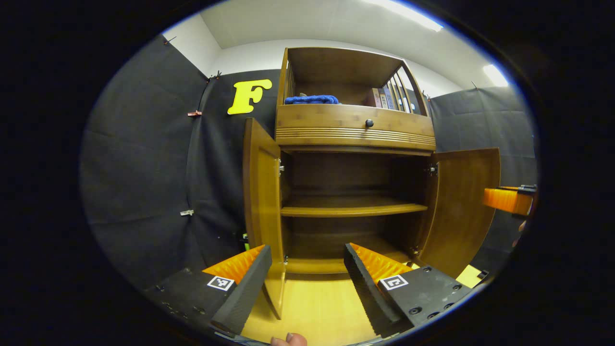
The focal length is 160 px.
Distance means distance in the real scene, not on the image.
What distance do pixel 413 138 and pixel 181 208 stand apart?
47.68 inches

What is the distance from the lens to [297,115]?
445 millimetres

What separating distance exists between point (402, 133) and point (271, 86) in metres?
0.918

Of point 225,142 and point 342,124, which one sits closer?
point 342,124

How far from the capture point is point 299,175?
0.781 m

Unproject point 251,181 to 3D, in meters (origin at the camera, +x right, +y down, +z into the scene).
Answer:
(-0.068, 0.009, 0.180)

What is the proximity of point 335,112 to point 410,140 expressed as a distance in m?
0.272

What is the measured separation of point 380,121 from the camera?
0.428 metres

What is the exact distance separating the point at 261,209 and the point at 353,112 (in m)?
0.416

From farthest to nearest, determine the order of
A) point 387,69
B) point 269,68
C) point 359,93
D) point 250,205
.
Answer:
point 269,68, point 359,93, point 387,69, point 250,205

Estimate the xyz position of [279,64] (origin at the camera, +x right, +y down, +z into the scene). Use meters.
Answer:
(-0.215, -1.010, 0.918)

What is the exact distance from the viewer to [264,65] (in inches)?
36.01

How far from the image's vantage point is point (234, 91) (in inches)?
33.88

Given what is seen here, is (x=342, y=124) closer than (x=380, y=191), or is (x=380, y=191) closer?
(x=342, y=124)

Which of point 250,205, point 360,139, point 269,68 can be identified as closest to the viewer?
point 250,205

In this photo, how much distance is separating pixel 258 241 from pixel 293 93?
0.803 meters

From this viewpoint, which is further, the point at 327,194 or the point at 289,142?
the point at 327,194

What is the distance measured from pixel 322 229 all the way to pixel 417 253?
0.522m

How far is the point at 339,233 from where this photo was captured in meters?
0.794

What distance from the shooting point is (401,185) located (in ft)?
2.132

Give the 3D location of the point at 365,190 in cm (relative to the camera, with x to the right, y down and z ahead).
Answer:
(31.4, 9.3, 77.5)

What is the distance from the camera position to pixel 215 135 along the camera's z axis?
849 millimetres

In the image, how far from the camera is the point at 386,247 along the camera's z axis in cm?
61.4
